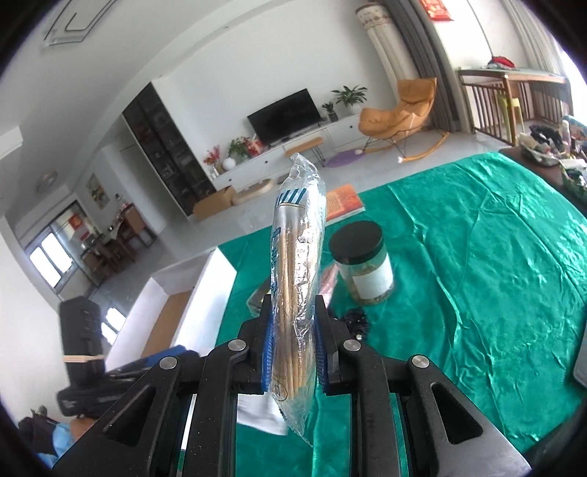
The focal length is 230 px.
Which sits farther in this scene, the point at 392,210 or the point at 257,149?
the point at 257,149

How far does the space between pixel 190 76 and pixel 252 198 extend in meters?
2.07

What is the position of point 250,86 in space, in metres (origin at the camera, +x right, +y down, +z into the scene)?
(-0.516, -2.033, 2.405)

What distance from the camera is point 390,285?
33.2cm

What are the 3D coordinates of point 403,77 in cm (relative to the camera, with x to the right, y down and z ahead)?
(128.1, -186.0, 180.2)

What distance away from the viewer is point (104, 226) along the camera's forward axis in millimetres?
4115

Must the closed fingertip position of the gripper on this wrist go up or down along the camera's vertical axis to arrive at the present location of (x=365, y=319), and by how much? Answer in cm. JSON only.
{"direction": "down", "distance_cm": 7.9}

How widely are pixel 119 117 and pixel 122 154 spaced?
102.2 centimetres

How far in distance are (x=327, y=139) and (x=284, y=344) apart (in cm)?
285.3

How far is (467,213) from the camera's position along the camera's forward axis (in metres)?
0.37

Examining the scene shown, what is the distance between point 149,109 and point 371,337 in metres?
3.80

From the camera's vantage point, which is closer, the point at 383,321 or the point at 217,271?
the point at 383,321

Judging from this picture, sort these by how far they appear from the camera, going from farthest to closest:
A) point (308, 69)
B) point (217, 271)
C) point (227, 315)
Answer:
1. point (308, 69)
2. point (217, 271)
3. point (227, 315)

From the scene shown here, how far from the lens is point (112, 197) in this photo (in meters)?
3.65

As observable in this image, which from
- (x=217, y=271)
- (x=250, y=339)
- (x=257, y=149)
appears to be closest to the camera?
(x=250, y=339)

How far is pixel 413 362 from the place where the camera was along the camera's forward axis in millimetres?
60

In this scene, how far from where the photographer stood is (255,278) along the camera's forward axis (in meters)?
0.55

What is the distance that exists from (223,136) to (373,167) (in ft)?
6.95

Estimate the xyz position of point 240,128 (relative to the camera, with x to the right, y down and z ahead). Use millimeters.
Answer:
(-670, -1560, 2756)

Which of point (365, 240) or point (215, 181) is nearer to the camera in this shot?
point (365, 240)

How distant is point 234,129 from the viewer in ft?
9.11

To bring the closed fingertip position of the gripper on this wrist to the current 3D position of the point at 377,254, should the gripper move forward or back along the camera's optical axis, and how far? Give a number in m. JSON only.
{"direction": "forward", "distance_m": 0.159}

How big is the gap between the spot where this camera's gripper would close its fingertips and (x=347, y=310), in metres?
0.23

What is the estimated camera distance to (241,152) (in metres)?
2.91

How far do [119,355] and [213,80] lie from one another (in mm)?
3227

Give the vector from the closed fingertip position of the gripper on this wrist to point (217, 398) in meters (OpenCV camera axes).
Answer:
(-0.021, 0.006, -0.080)

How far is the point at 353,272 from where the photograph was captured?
11.84 inches
